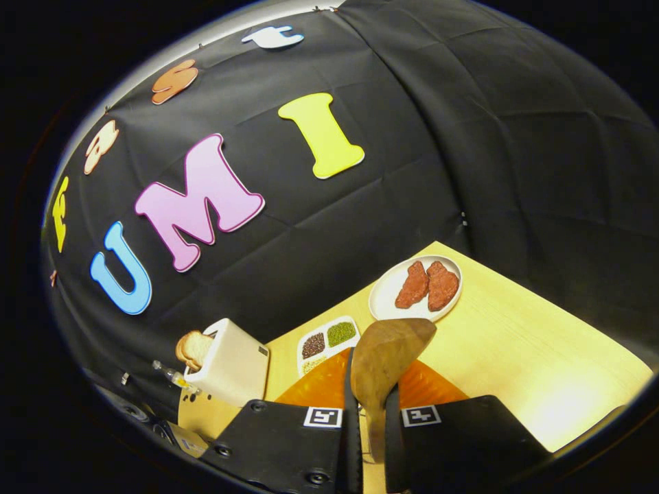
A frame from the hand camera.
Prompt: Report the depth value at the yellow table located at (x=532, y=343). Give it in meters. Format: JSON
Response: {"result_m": 0.176}

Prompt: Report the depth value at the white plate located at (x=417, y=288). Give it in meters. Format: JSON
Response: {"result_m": 0.418}

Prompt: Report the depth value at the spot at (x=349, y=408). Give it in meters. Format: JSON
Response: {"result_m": 0.067}

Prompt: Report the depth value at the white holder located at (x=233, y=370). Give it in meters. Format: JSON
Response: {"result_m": 0.370}

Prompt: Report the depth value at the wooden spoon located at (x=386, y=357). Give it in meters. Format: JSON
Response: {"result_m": 0.083}

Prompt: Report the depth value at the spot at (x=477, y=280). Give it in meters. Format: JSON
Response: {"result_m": 0.348}

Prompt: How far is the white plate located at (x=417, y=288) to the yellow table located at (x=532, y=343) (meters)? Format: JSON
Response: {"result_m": 0.266}

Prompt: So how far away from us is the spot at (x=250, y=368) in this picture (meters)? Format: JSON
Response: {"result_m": 0.418}

